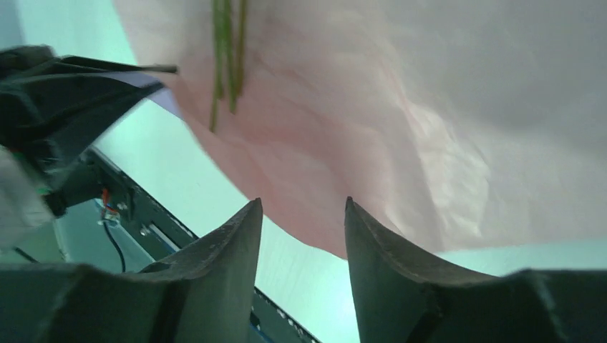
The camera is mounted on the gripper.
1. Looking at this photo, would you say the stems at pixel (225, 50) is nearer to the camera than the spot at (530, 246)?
no
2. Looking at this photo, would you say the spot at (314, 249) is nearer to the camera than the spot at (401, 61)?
no
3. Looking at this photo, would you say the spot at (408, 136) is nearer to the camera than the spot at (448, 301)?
no
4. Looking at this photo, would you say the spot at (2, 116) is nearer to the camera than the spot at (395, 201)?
yes
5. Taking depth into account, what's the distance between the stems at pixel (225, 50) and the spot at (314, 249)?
around 19.6 cm
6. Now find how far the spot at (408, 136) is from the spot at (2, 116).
around 22.3 cm
